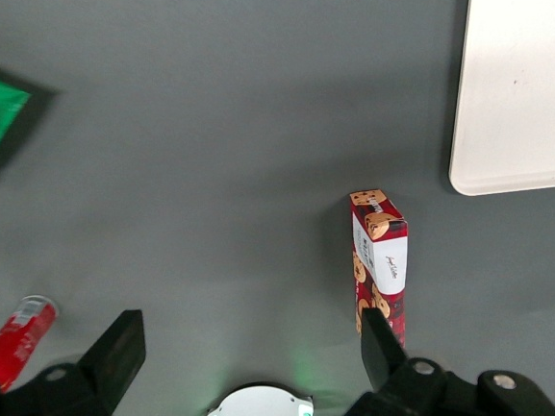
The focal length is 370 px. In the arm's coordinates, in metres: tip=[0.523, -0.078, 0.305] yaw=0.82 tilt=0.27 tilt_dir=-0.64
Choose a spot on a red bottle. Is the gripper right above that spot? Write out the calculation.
Red bottle: at (9, 341)
Where the gripper would land: (256, 128)
Error right in the picture: about -0.299 m
Error up in the picture: about -0.225 m
Picture right, in the arm's axes = (cos(yaw), sin(yaw)) = (cos(0.82), sin(0.82)) = (0.682, 0.731)
Picture up, in the arm's axes = (-sin(yaw), cos(yaw)) = (-0.731, 0.682)
Move = error right * picture right + error up * picture up = -0.299 * (0.682, 0.731) + (-0.225) * (-0.731, 0.682) = (-0.039, -0.372) m
Target = tip + move = (0.523, -0.078) + (-0.039, -0.372) = (0.484, -0.450) m
Length of the move = sqrt((-0.039)^2 + (-0.372)^2) = 0.374 m
Lined up (within 0.02 m)? 0.374 >= 0.02, so no
